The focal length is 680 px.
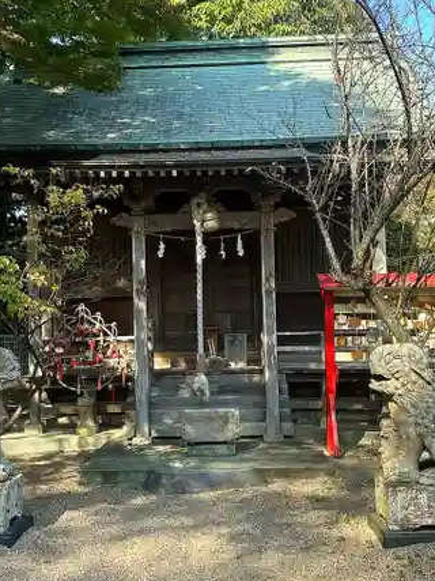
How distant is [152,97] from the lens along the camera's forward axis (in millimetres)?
12053

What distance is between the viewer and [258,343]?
1184 cm

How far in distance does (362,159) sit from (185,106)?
5308mm

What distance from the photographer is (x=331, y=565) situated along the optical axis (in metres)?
4.86

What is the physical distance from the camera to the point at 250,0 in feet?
64.0

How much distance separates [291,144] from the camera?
356 inches

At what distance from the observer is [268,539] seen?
554cm

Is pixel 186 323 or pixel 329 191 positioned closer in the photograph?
pixel 329 191

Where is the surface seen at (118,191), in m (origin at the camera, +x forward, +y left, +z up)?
(8.69, 1.27, 1.28)

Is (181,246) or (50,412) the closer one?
(50,412)

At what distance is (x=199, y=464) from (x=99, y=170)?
156 inches

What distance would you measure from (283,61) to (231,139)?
4515 millimetres

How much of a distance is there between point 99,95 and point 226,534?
28.0 ft

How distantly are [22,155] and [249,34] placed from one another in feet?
39.5

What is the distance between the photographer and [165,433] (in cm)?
923

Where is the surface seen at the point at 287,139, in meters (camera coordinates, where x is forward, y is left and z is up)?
(9.45, -0.97, 2.10)

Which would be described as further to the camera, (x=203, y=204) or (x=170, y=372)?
(x=170, y=372)

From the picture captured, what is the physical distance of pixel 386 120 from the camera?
24.7 ft

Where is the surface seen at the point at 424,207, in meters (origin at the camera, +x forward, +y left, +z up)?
(8.25, -2.49, 1.00)

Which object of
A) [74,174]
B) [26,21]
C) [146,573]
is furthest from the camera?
[74,174]

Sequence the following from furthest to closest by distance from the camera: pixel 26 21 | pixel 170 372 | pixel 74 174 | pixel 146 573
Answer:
pixel 170 372 > pixel 74 174 > pixel 26 21 > pixel 146 573

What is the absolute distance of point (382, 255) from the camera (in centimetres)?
972

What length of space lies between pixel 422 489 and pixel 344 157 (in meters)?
3.03
